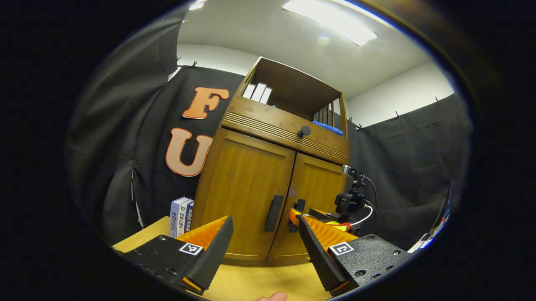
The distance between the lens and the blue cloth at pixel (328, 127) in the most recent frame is 59.5 centimetres.
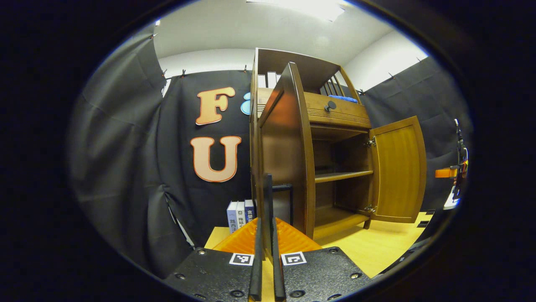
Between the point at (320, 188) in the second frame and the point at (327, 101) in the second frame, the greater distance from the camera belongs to the point at (320, 188) in the second frame.
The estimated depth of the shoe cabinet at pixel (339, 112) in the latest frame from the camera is 50.5 centimetres.
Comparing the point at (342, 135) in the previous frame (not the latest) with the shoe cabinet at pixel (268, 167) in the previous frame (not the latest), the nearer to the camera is the shoe cabinet at pixel (268, 167) in the previous frame (not the latest).
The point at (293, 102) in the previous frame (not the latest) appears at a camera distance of 98.0 centimetres.
